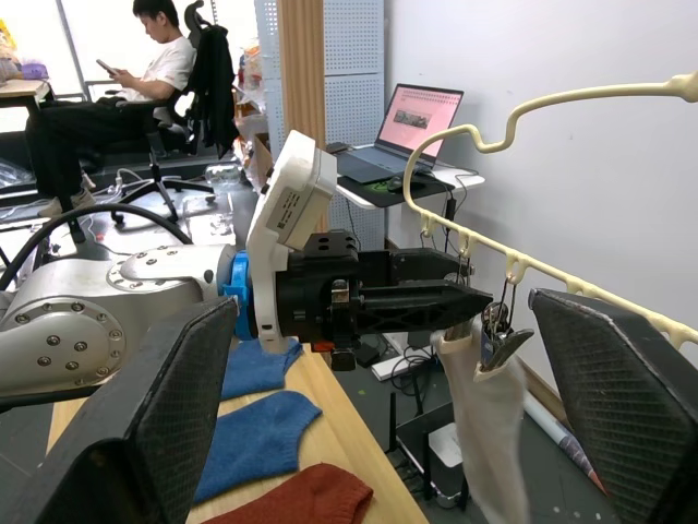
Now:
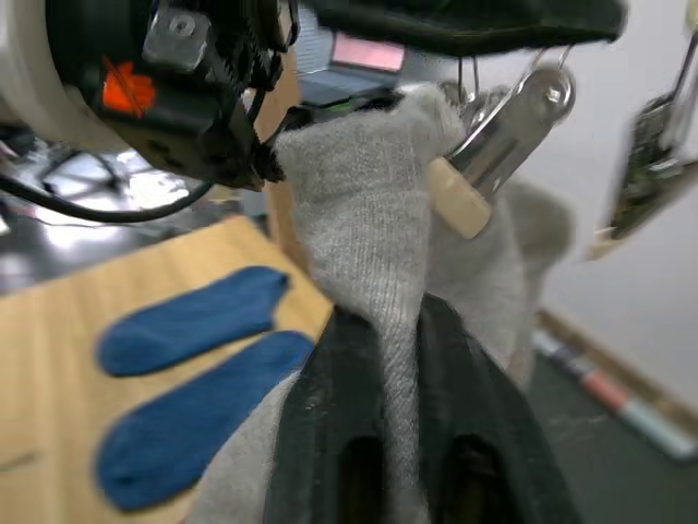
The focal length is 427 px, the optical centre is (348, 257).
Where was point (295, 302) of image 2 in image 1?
[300, 368]
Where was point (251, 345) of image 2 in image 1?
[263, 399]
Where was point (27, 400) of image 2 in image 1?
hidden
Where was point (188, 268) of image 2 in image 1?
hidden
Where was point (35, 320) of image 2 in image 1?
hidden
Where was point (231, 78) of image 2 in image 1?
moved
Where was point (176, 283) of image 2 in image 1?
hidden
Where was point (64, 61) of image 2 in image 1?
moved
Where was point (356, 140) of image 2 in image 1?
moved
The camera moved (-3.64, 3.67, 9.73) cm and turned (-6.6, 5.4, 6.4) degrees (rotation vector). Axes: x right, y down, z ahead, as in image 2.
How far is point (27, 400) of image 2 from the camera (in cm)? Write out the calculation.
In image 1: hidden, so can't triangulate
Depth ≈ 33.8 cm
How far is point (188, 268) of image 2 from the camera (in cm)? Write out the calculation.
In image 1: hidden, so can't triangulate
Depth ≈ 47.5 cm
